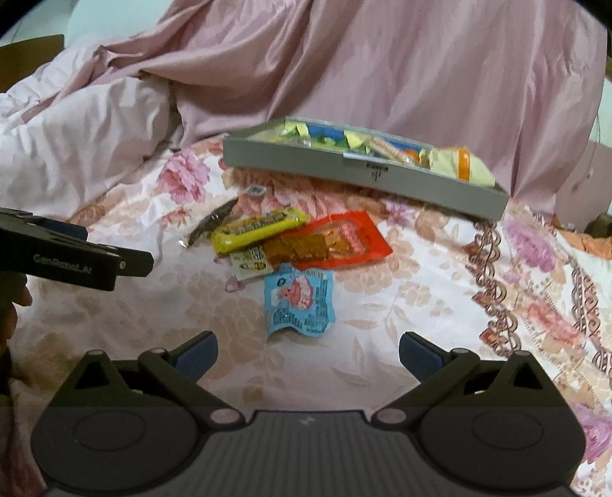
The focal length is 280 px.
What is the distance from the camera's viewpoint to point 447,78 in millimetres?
447

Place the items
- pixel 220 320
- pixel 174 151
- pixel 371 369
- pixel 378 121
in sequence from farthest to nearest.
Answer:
1. pixel 378 121
2. pixel 174 151
3. pixel 220 320
4. pixel 371 369

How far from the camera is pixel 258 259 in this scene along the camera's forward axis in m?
0.287

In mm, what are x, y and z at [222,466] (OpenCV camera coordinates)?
(-16, 36, 40)

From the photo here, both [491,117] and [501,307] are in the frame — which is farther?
[491,117]

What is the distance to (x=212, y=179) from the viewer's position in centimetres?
37.5

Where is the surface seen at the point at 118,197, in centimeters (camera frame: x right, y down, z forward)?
(-29.1, -10.5, 35.2)

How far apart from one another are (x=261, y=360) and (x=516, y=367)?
17.2 cm

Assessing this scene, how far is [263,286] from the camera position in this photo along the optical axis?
0.864 feet

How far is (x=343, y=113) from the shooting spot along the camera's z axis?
56.4 cm

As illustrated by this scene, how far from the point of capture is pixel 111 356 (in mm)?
171

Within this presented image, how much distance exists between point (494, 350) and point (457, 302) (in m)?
0.067

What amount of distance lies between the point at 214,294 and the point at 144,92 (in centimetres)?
37.1

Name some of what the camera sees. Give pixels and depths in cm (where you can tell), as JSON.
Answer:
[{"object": "dark clear-wrapped snack", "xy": [211, 223]}, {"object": "red packet", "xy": [333, 241], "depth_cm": 30.4}, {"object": "small pale sachet", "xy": [251, 264], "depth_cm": 27.9}, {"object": "grey box", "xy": [367, 172], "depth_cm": 28.9}, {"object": "yellow packet", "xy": [259, 228], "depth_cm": 29.6}, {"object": "light blue packet", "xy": [298, 302], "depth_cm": 24.0}]

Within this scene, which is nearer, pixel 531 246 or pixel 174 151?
pixel 531 246

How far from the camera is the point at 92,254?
12.2 cm

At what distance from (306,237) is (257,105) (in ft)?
1.236

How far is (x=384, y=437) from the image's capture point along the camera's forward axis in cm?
4.9
